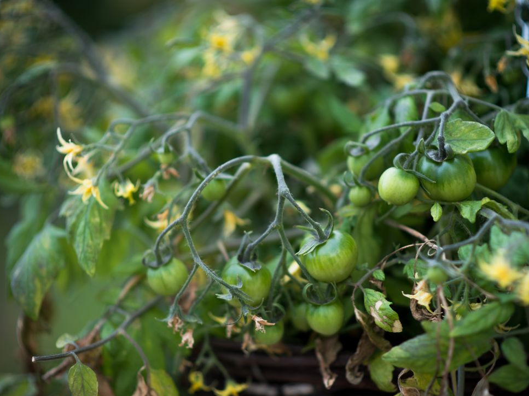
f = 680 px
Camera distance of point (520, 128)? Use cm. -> 35.4 centimeters.
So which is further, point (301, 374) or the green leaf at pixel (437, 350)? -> Point (301, 374).
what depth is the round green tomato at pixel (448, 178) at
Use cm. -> 32.3 centimeters.
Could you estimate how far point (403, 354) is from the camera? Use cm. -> 29.9 centimeters.
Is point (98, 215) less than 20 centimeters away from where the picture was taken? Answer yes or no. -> No.
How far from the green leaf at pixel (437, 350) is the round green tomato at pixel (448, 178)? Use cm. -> 8.1 centimeters.
